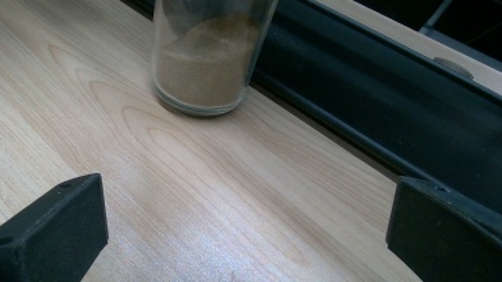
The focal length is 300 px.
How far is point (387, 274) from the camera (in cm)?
13.7
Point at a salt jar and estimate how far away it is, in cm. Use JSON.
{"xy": [208, 30], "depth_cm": 13.9}
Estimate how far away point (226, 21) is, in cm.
13.6
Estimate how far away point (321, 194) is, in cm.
16.2
